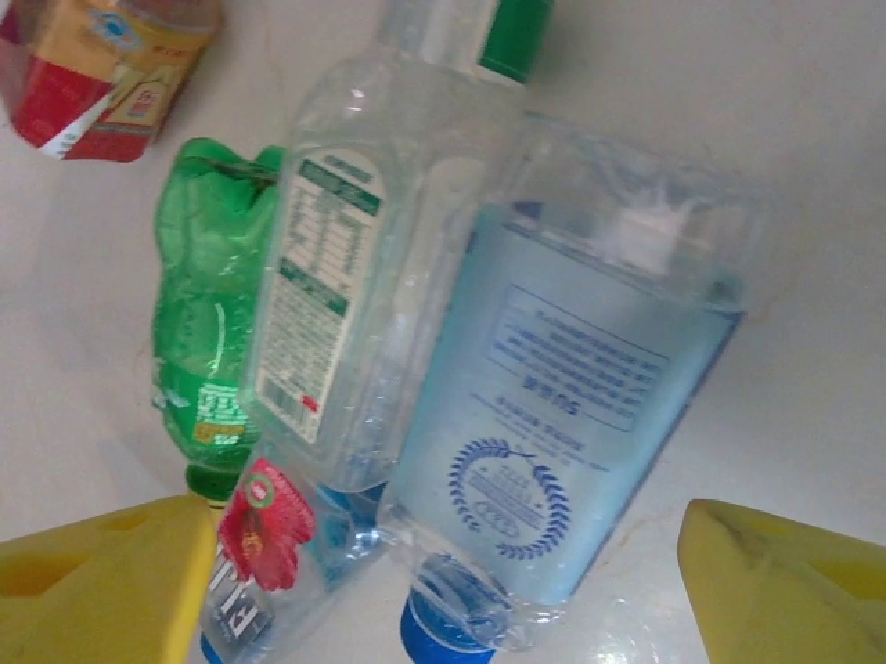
Question: If the gripper's fingertips are the origin and the axes are the camera's (x forward, y right, z up), what are the green bottle's coordinates in centimeters?
Answer: (7.3, -7.0, 7.2)

Question: Determine the vector, in centimeters, from the camera's origin to the white printed label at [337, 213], with components along x forward, y right, z up.
Answer: (12.5, -2.4, 2.7)

